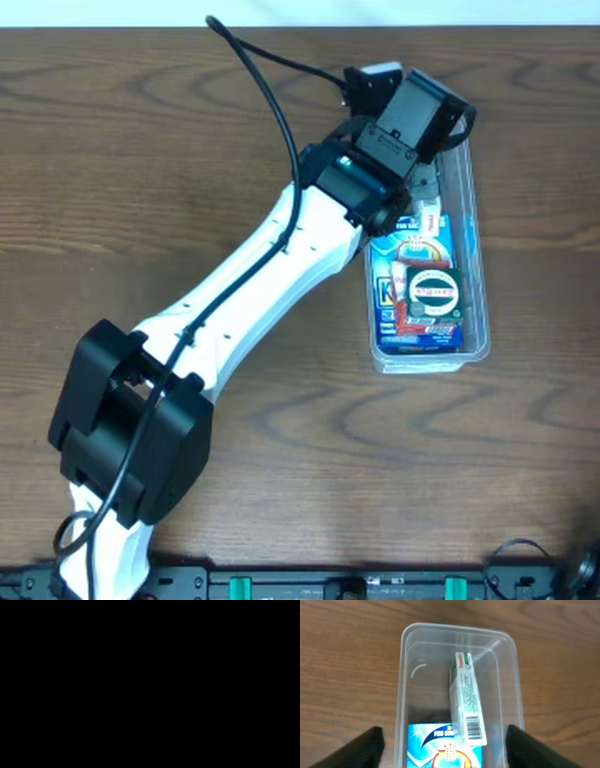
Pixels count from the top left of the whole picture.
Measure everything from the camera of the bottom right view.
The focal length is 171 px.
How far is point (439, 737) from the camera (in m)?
0.222
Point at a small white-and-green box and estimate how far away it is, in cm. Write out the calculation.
Pixel: (466, 697)
Opposite edges: (458, 652), (471, 747)
Size in the image = √((471 - 458)² + (747 - 652)²) = 96 px
Real size ≈ 11.8 cm
Distance from the camera = focal length · real size / size in the image = 171 · 11.8 / 96 = 21.0 cm
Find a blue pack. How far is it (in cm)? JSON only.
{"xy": [428, 744], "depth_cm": 21.7}
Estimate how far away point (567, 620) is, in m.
0.359
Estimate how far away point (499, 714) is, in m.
0.206
